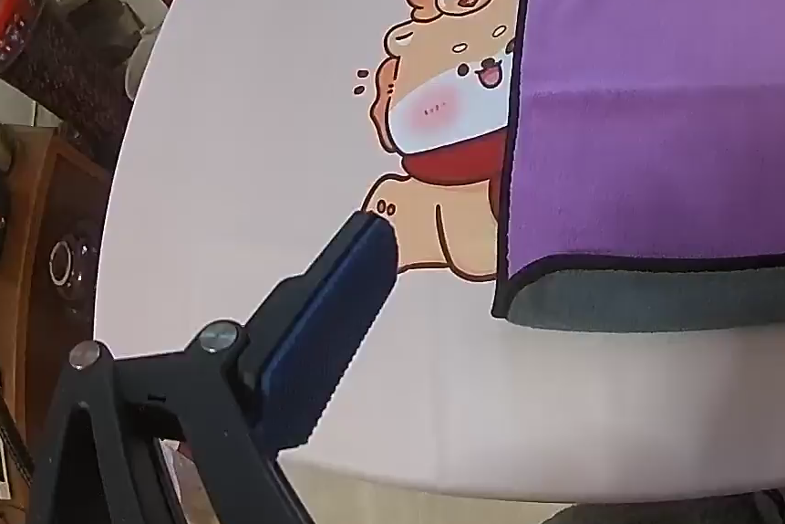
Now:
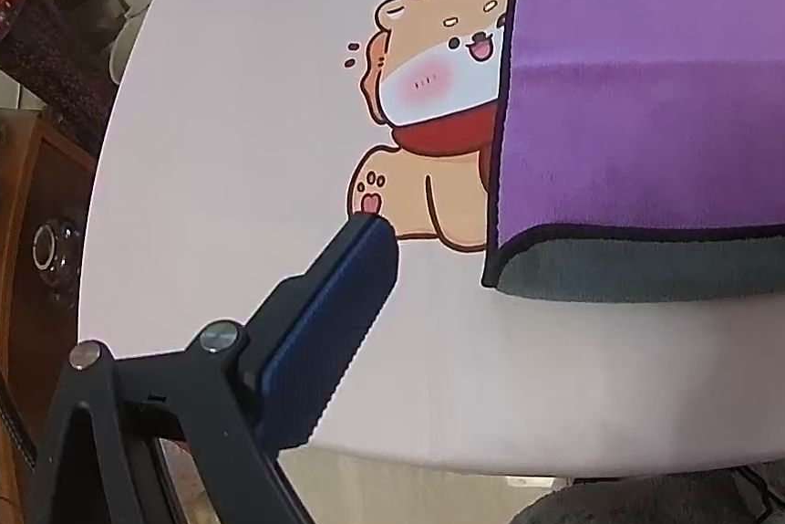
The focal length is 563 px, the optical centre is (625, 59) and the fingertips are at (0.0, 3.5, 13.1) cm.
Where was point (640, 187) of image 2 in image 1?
[652, 217]
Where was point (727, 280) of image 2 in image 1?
[740, 310]
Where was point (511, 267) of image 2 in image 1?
[521, 298]
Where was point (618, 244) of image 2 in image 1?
[629, 274]
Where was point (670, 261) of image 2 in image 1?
[682, 291]
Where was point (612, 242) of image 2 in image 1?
[623, 272]
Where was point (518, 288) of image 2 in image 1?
[528, 318]
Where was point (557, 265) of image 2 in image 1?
[568, 296]
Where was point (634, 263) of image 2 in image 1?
[645, 293]
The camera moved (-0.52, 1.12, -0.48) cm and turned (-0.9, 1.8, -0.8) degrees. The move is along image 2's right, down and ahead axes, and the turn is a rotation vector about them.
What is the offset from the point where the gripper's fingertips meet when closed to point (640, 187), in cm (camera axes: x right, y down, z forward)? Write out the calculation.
Match in image 1: (652, 217)
Lens distortion: small
Without the rotation = (652, 217) rotated by (0.9, -1.8, 0.8) degrees = (632, 208)
Disparity in y = 208 - 187 = 21 px
Pixels from centre = 208 - 59 = 149 px
Depth = (focal length × move down - pixels from centre × move ahead) / disparity = (563 × 1.12 - 149 × (-0.48)) / 21 = (630.56 - (-71.52)) / 21 = 702.08 / 21 = 33.4 cm
Right of the camera ≈ 0.9 cm
Down from the camera ≈ 7.8 cm
From the fingertips = (right, down, depth) - fingertips = (0.9, 7.8, 33.4) - (0.0, 3.5, 13.1) = (0.9, 4.3, 20.3) cm
Would the fingertips close on that exact spot? no
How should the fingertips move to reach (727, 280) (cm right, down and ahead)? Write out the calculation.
Match in image 1: (740, 310)
Lens distortion: too large to triangulate
Depth ≈ 30.3 cm
Right of the camera ≈ 5.9 cm
Down from the camera ≈ 12.8 cm
From the fingertips = (right, down, depth) - fingertips = (5.9, 12.8, 30.3) - (0.0, 3.5, 13.1) = (5.9, 9.3, 17.2) cm
Would the fingertips close on that exact spot? no
